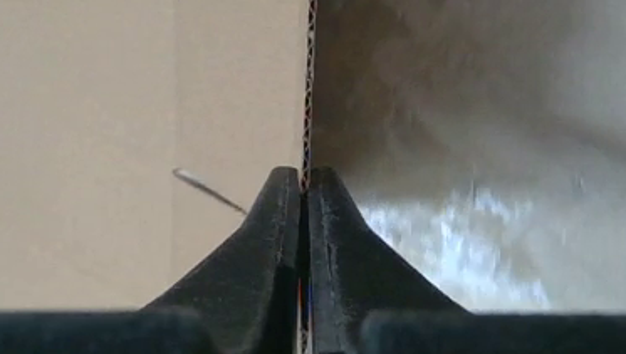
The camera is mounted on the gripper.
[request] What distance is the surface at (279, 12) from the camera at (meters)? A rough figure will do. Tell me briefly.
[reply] Roughly 0.19 metres from the viewpoint.
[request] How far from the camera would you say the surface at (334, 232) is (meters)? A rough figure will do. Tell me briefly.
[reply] Depth: 0.10 metres.
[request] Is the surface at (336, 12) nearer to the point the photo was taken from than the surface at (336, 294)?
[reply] No.
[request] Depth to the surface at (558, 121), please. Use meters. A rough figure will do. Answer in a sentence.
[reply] Its depth is about 0.16 metres.
